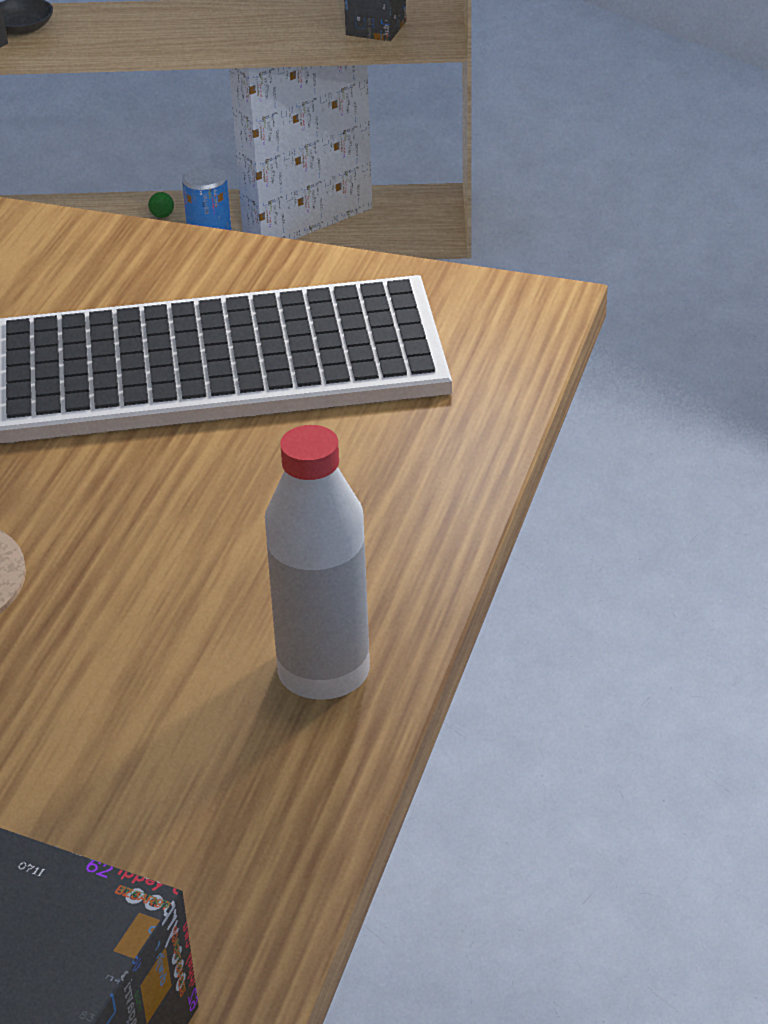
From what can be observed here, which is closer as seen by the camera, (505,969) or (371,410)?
(371,410)

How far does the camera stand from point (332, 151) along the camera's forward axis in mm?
2976

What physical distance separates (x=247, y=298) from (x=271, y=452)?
15.7cm

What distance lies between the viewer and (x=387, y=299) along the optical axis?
1388mm

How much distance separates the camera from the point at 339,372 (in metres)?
1.322

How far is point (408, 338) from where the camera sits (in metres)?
1.351

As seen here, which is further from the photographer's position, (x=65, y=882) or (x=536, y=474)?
(x=536, y=474)

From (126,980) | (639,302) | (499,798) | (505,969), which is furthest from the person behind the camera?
(639,302)

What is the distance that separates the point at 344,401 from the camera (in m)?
1.317

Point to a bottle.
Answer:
[317,569]

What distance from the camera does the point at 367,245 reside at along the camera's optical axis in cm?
300.3

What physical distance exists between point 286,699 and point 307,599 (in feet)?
0.250

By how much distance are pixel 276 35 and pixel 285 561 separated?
1.924 m

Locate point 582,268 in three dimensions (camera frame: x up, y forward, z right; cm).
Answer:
(35.9, 294.8, 29.3)

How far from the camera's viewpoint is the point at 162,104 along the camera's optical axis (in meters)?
3.375

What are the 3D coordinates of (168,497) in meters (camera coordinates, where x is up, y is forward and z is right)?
(0.009, 1.253, -0.135)

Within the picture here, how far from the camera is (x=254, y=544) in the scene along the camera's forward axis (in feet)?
3.987

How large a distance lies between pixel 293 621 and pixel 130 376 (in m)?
0.312
